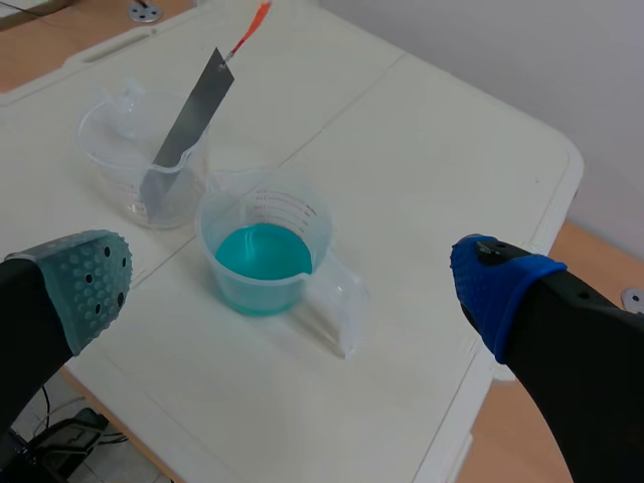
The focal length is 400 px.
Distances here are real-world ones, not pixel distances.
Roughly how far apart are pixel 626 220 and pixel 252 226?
70.5 centimetres

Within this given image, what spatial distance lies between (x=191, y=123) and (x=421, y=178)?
24.8cm

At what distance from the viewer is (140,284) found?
0.323 metres

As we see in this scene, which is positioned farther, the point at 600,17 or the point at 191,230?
the point at 600,17

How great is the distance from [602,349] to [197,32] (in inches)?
22.50

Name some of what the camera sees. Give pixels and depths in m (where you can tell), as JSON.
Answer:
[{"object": "plate", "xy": [186, 121], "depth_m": 0.305}, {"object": "blue beaker", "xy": [263, 252]}]

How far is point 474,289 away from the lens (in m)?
0.102

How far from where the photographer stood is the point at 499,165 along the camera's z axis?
46.8cm

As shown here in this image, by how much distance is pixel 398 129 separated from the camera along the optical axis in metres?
0.473

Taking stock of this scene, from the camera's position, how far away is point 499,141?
0.490 meters

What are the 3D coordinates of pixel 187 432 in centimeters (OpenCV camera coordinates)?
(-9.8, 13.5, 27.3)

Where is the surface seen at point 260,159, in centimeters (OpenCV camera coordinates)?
(-7.1, -8.4, 41.4)

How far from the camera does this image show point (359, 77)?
513 millimetres

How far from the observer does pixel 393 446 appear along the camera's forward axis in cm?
29.0

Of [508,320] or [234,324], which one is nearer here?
[508,320]

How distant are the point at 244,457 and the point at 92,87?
0.408m

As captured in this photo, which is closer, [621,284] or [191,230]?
[191,230]

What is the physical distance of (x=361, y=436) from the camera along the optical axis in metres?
0.290
